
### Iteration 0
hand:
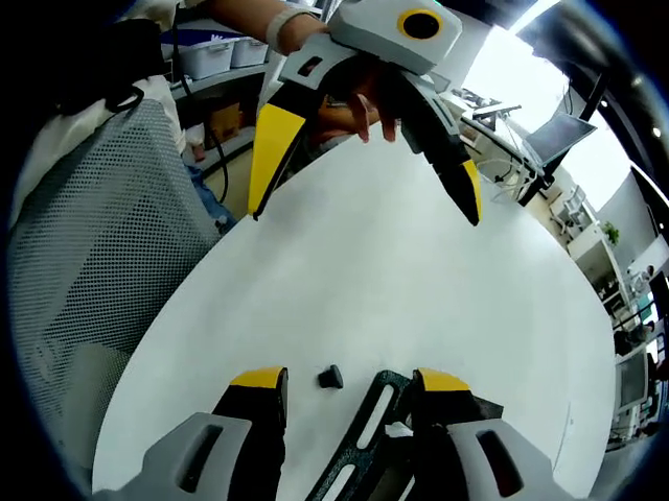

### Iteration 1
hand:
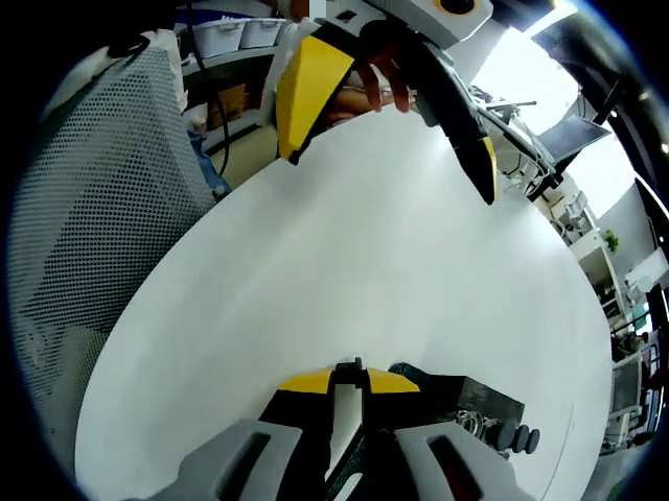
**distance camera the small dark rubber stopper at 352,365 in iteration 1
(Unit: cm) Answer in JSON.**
{"result_cm": 12.2}

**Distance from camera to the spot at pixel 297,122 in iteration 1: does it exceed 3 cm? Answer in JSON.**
{"result": true}


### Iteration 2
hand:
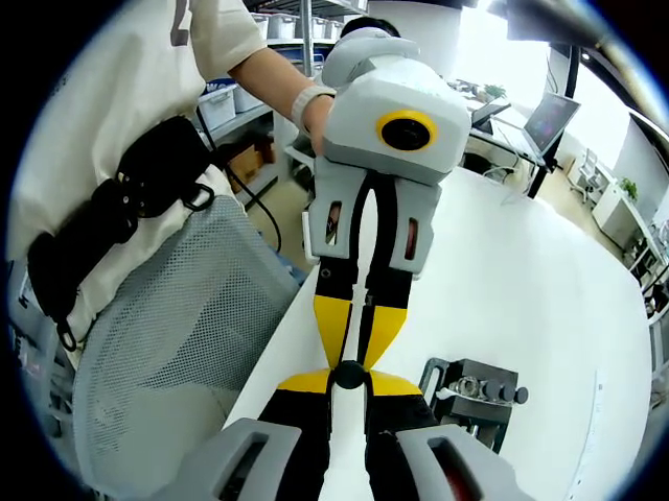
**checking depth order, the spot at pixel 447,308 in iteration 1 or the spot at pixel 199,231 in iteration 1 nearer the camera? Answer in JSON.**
{"result": "spot at pixel 199,231 in iteration 1"}

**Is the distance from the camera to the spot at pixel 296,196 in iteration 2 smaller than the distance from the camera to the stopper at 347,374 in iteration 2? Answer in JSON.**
{"result": false}


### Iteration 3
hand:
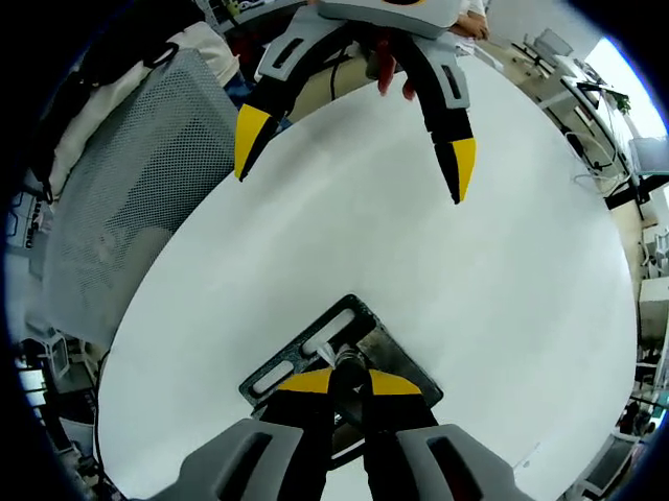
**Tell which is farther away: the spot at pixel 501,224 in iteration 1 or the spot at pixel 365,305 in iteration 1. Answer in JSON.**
{"result": "spot at pixel 501,224 in iteration 1"}

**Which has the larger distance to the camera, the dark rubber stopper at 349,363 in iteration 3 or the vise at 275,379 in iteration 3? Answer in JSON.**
{"result": "vise"}

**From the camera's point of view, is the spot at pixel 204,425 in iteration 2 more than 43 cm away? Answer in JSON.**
{"result": false}

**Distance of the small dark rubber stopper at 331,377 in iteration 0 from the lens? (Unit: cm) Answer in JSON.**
{"result_cm": 14.0}

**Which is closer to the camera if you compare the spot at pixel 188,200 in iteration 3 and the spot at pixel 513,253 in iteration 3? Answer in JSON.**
{"result": "spot at pixel 513,253 in iteration 3"}

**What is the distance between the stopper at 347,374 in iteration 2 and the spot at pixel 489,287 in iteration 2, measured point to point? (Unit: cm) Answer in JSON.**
{"result_cm": 28.3}

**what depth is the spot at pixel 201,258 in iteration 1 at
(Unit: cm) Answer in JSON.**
{"result_cm": 13.6}

